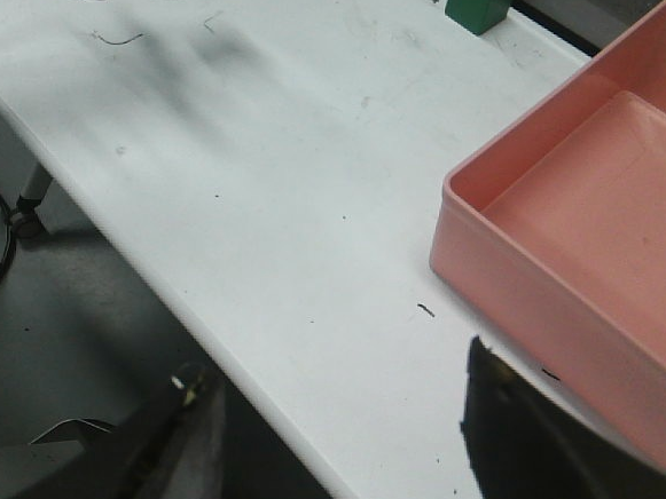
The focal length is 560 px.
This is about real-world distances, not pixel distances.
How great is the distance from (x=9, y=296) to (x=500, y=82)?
3.411ft

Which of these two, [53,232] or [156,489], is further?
[53,232]

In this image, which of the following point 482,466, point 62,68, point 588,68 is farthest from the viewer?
point 62,68

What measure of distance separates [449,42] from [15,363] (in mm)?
977

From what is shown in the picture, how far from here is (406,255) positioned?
1.477 ft

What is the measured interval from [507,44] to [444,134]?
0.482 ft

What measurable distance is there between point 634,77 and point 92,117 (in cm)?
49.6

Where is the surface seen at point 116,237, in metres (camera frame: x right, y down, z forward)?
(-0.169, -0.009, 0.440)

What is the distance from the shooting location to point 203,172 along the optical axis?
1.561 ft

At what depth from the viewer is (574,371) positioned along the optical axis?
0.381m

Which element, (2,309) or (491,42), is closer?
(491,42)

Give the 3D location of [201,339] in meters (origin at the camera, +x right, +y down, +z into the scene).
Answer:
(-0.095, 0.065, 0.407)

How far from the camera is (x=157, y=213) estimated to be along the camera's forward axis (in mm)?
452

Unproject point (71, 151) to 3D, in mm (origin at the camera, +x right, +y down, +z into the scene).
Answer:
(-219, -82, 476)

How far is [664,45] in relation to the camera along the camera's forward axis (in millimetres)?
500

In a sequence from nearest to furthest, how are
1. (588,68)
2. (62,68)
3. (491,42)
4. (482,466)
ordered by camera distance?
(482,466)
(588,68)
(62,68)
(491,42)

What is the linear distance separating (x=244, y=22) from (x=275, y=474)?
0.775 m

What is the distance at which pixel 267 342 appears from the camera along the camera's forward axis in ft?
1.327

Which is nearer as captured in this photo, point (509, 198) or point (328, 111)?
point (509, 198)

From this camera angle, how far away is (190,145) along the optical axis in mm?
489

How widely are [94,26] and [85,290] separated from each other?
735 mm

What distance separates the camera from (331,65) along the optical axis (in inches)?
21.78

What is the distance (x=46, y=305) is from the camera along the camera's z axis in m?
1.143
